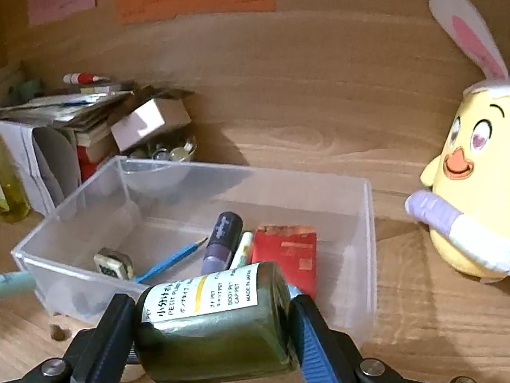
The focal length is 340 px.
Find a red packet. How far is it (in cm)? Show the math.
Location: (292, 247)
Opposite edges: (251, 260), (316, 262)
Apparent size = sqrt((316 - 251)^2 + (262 - 260)^2) = 65 px
True size ≈ 5.4 cm
Distance = focal length * true size / apparent size = 340 * 5.4 / 65 = 28.2 cm
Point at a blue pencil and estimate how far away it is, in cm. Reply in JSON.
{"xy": [189, 249], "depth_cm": 31.9}
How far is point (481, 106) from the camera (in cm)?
19.6
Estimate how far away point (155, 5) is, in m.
0.349
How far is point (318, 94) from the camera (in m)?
0.345
